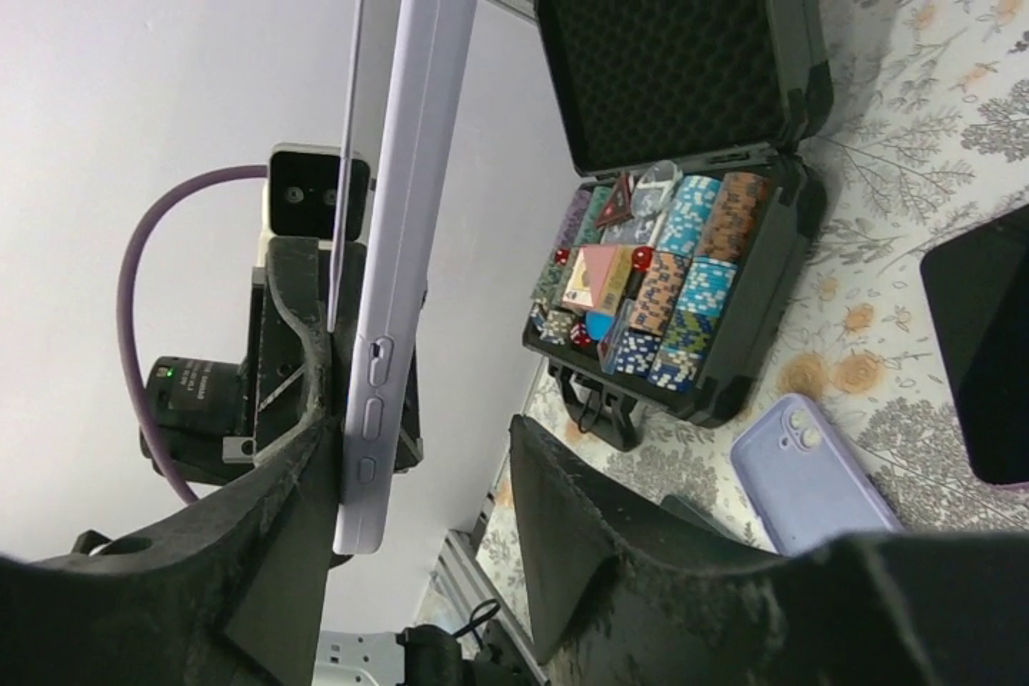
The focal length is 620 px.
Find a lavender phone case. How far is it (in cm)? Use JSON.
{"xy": [812, 493], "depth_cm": 40.1}
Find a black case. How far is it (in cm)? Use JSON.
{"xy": [689, 77], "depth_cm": 53.7}
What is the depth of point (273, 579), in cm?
8.4
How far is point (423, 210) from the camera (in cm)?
8.5
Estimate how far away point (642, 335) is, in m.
0.523
